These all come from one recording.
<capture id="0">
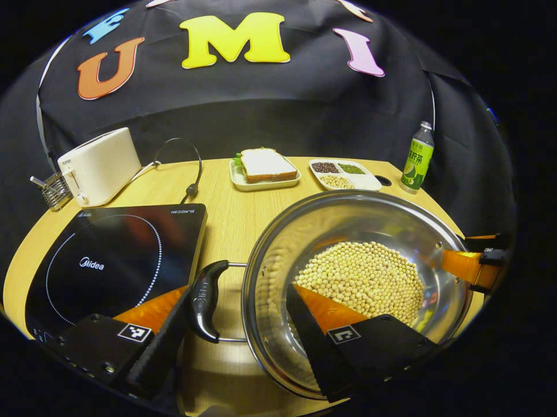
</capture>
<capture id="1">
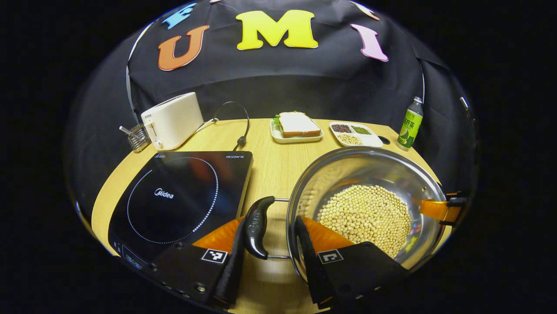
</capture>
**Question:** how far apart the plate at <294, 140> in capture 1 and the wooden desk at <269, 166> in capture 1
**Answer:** From the plate at <294, 140> in capture 1 to the wooden desk at <269, 166> in capture 1 it is 10.5 cm.

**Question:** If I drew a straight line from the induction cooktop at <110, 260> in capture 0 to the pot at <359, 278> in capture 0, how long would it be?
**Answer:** The Euclidean distance from the induction cooktop at <110, 260> in capture 0 to the pot at <359, 278> in capture 0 measures 27.2 cm.

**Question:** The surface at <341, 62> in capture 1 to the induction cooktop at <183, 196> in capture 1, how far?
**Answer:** The distance from the surface at <341, 62> in capture 1 to the induction cooktop at <183, 196> in capture 1 is 70.2 cm.

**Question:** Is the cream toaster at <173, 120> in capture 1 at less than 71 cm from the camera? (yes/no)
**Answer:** Yes

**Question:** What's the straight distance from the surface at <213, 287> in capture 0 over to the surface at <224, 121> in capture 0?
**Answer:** The surface at <213, 287> in capture 0 and the surface at <224, 121> in capture 0 sit about 53.5 cm from each other.

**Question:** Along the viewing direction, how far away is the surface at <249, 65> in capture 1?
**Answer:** The surface at <249, 65> in capture 1 appears at a camera distance of 43.7 cm.

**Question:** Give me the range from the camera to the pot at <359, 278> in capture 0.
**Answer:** From where the picture was taken, the pot at <359, 278> in capture 0 is about 17.6 cm away.

